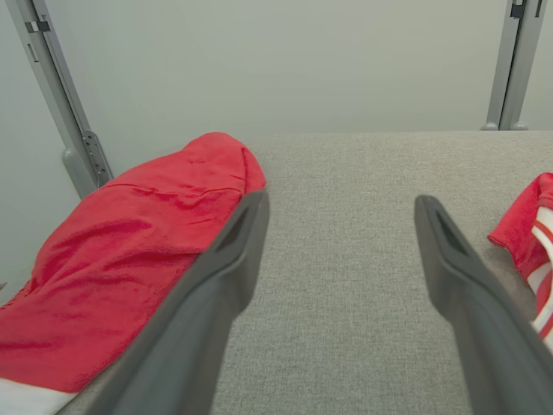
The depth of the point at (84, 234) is 27 centimeters.
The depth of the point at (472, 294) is 7 centimeters.
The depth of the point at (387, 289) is 25 centimeters.
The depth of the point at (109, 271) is 25 centimeters.
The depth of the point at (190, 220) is 30 centimeters.
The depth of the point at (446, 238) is 9 centimeters.
